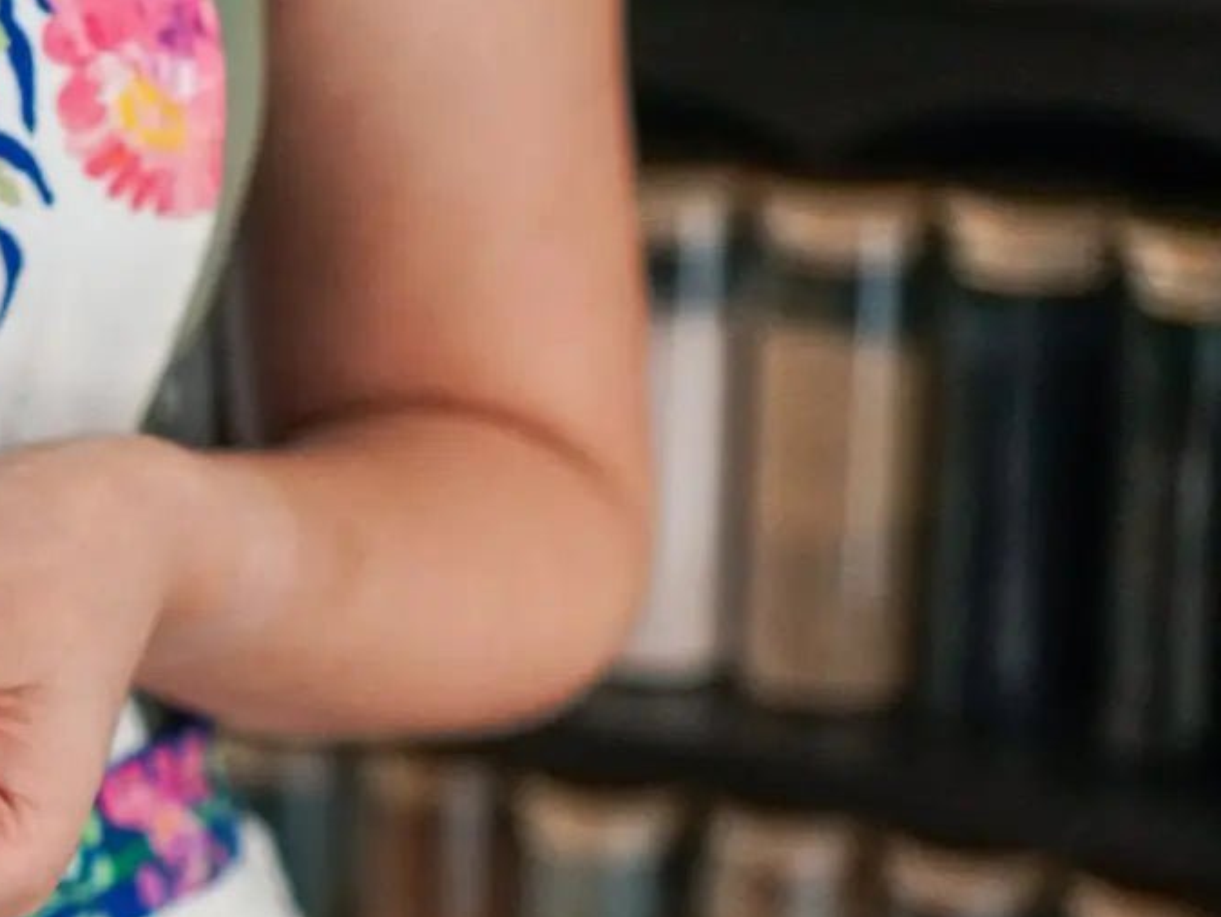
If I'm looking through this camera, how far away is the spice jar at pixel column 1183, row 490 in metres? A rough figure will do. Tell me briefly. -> 1.6 m from the camera.
